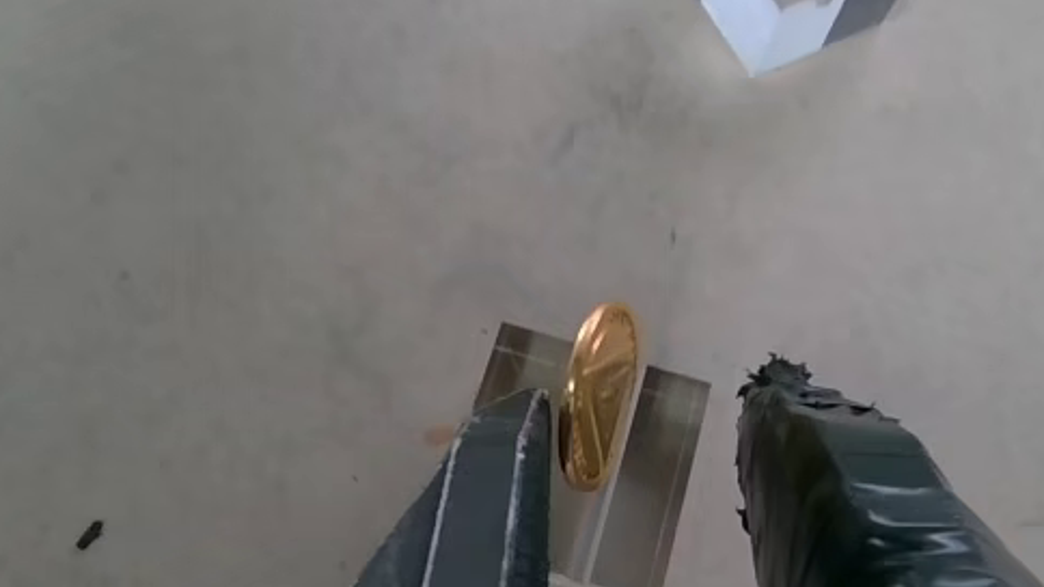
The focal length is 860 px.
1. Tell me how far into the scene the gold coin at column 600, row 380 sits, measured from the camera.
Approx. 117 millimetres.
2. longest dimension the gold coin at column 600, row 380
Approx. 26 millimetres.
